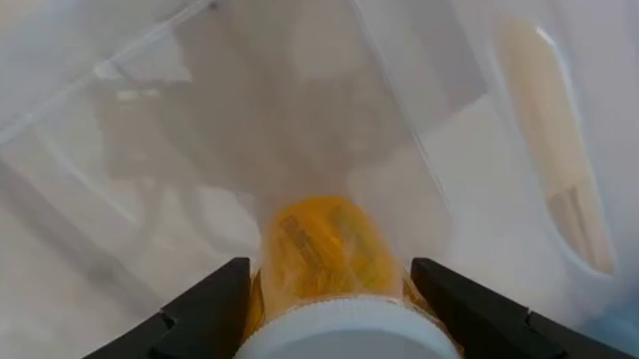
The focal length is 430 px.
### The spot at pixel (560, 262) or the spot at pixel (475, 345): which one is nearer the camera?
The spot at pixel (475, 345).

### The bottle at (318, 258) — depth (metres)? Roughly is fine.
0.09 metres.

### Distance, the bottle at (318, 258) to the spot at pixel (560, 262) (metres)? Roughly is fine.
0.13 metres.

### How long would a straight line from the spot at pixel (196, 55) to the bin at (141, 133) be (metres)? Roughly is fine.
0.03 metres.

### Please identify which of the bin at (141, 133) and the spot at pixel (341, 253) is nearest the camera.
The spot at pixel (341, 253).

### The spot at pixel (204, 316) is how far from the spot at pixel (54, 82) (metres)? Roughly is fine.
0.09 metres.

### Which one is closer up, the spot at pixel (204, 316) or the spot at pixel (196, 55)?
The spot at pixel (204, 316).

